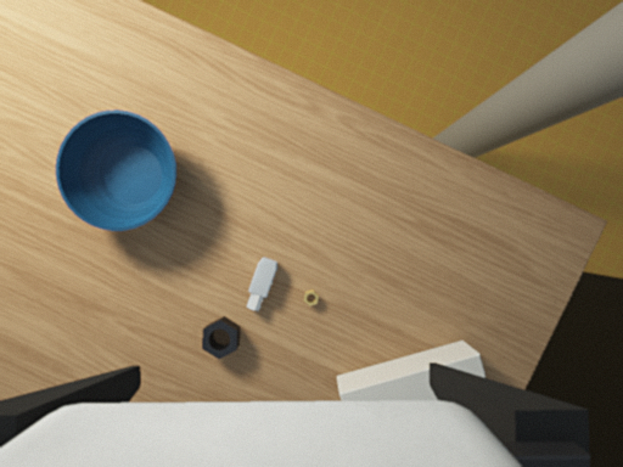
> The gripper must shift which way to line up with the bowl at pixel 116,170, left or right?
left
> What distance separates the spot at pixel 495,220 from the camera? (in centimeters) Spell it out.
thirty-six centimetres
> how much to nudge the hand left or right for the block
(in centimeters) Spell it out.
right: nine centimetres
> How far left or right should I steer the arm to line up with the nut seen at 217,347? (in centimeters) Spell it out.
left: eight centimetres
> What is the current distance between the fingertips and the nut seen at 307,300? (in centimeters) Spell it out.
twenty-two centimetres
> Which side of the fingers is the plug on, and how far over? (in centimeters) Spell it out.
left: four centimetres
> In the robot's wrist image, does the tool tip move up or down to aim at the bowl?
up
> Quick sanity check: is the spot at pixel 9,7 closer than 34 centimetres to the end effector tips? (yes/no)
no
